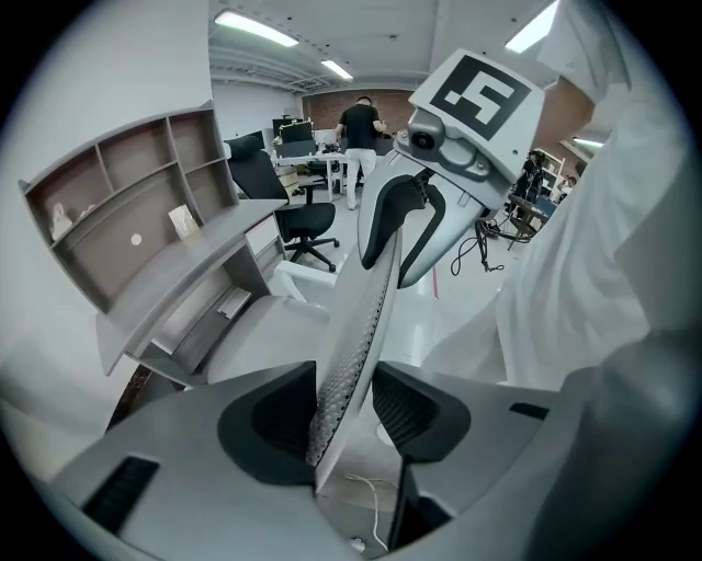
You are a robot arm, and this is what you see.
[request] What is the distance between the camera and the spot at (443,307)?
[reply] About 1159 mm
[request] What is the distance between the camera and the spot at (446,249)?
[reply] About 116 mm
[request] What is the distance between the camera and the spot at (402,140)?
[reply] About 111 mm
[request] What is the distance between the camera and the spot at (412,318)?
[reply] About 1108 mm
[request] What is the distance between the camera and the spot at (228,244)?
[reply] About 559 mm
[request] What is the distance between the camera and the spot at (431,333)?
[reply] About 1019 mm
